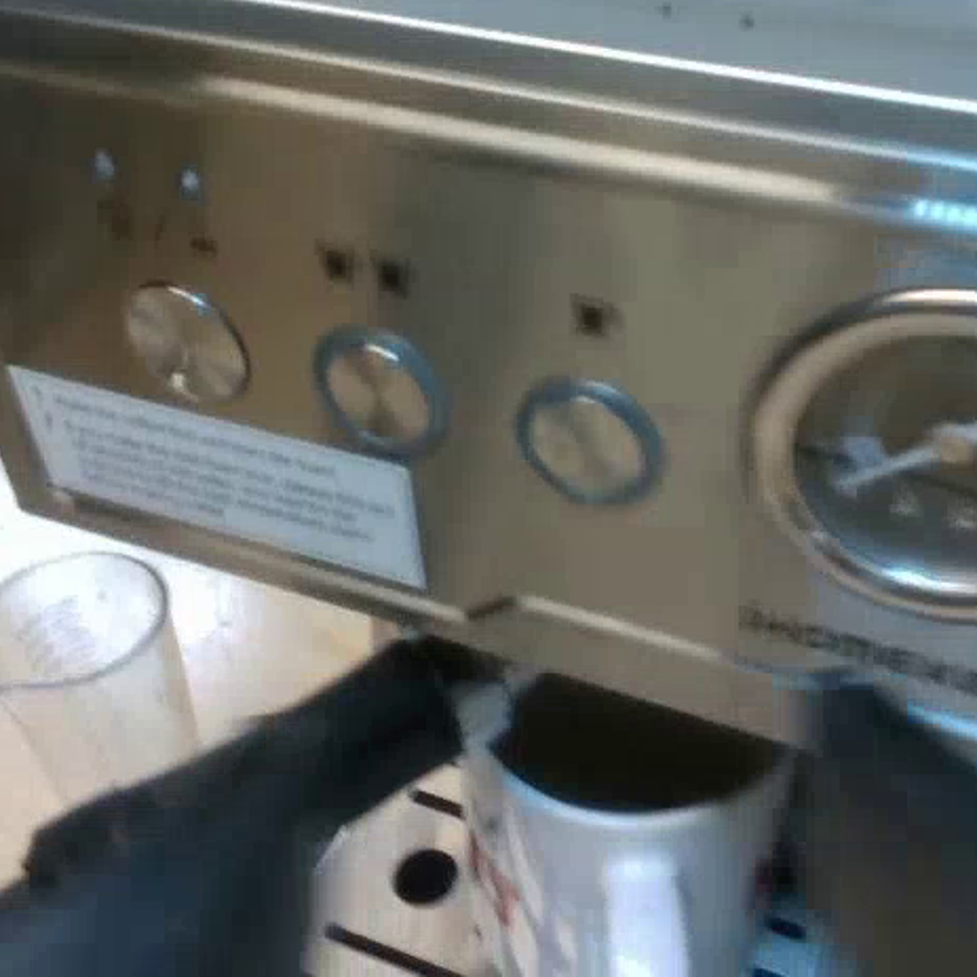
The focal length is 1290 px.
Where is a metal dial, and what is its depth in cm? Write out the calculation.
Pixel: (182, 334)
Endpoints: (136, 291), (238, 393)
Size in pixels = √((238 - 136)² + (393 - 291)²) = 144 px
Real size ≈ 1.9 cm
Distance from the camera = focal length × real size / size in pixels = 1290 × 1.9 / 144 = 17.0 cm
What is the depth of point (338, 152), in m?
0.150
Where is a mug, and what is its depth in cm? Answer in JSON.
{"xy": [623, 817], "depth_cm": 26.7}
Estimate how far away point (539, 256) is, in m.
0.149
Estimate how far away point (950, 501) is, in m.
0.154
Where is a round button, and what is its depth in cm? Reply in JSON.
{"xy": [589, 439], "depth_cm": 16.5}
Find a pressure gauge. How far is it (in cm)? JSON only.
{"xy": [961, 454], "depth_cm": 14.9}
